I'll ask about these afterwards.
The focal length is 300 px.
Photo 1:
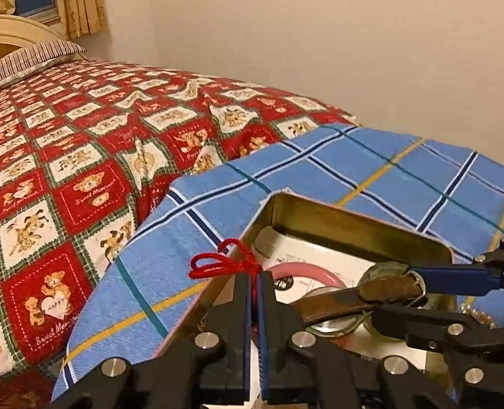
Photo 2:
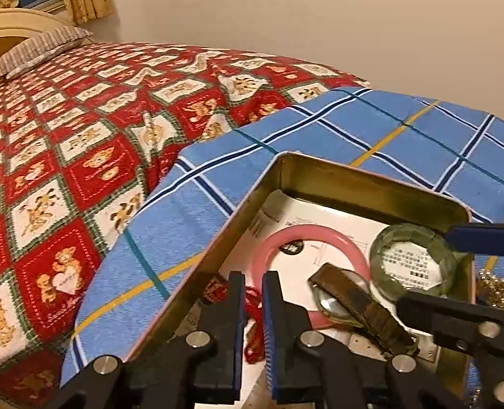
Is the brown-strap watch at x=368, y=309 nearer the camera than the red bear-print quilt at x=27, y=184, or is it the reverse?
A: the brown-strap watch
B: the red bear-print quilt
A
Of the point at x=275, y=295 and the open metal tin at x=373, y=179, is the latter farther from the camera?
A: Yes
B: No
A
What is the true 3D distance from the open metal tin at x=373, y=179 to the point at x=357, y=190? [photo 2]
0.018 m.
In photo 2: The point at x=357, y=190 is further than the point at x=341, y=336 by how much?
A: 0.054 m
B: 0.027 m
A
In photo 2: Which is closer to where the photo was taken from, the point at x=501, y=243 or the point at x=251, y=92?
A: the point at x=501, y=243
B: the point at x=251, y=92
A
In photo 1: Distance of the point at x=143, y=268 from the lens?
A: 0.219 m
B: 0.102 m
A
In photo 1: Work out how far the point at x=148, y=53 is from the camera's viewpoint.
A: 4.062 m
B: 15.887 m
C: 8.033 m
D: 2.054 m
D
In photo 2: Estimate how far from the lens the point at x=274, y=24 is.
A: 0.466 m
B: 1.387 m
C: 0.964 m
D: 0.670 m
B
